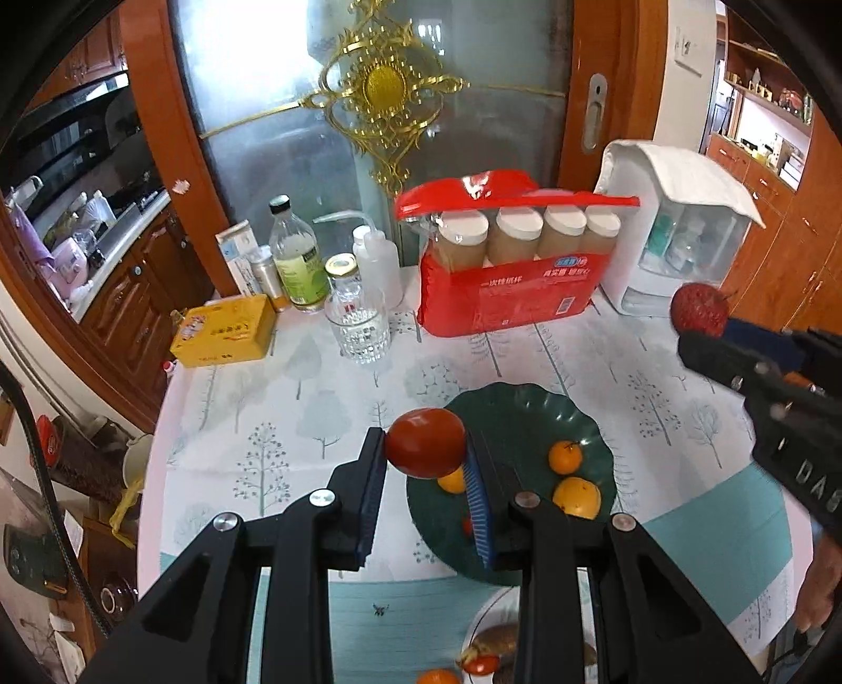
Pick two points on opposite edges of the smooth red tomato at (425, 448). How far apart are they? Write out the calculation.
True size ≈ 2.6 cm
Opposite edges: (425, 408), (425, 478)
Size in pixels = 478 - 408 = 70 px
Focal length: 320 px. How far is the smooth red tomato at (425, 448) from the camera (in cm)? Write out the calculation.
Depth = focal length · true size / size in pixels = 320 · 2.6 / 70 = 11.9 cm
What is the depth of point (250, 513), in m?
0.328
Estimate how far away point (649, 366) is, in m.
0.423
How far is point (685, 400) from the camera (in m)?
0.380
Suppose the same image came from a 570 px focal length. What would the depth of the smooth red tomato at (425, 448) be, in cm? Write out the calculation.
Depth = focal length · true size / size in pixels = 570 · 2.6 / 70 = 21.2 cm
